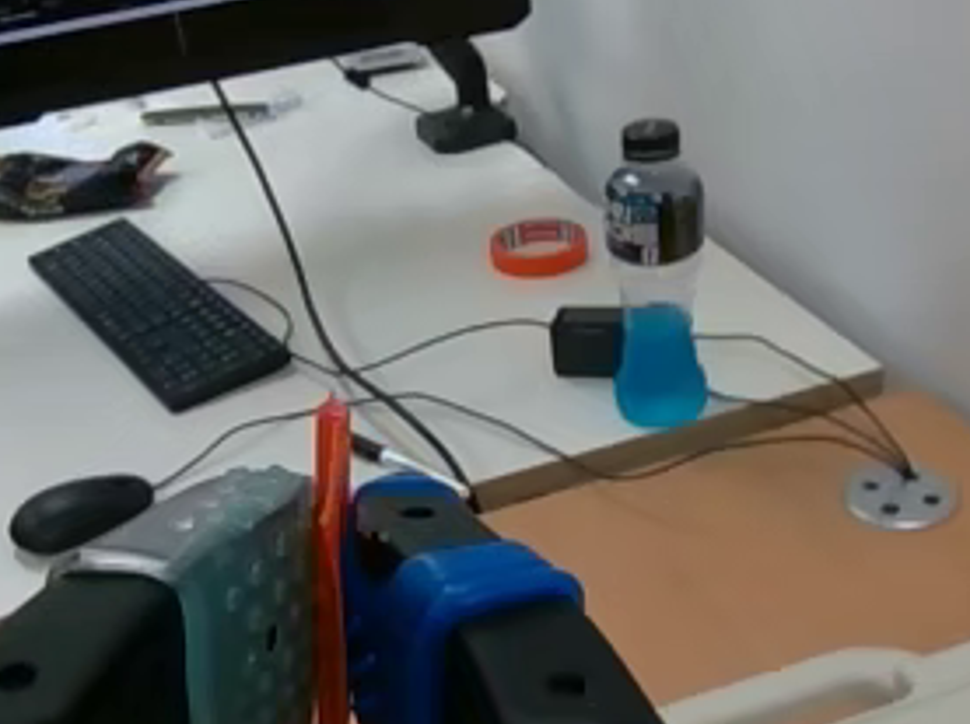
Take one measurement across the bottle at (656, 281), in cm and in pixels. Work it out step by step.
Physical size: about 22.5 cm
Endpoints: (656, 120), (656, 428)
Size in pixels = 428 - 120 = 308 px
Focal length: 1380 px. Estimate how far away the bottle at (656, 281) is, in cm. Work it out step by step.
Depth = focal length * physical size / size in pixels = 1380 * 22.5 / 308 = 100.8 cm
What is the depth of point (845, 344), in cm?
107.8
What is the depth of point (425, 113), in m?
1.587
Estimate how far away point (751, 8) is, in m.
1.115
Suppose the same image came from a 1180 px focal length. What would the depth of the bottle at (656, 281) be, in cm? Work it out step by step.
Depth = focal length * physical size / size in pixels = 1180 * 22.5 / 308 = 86.2 cm
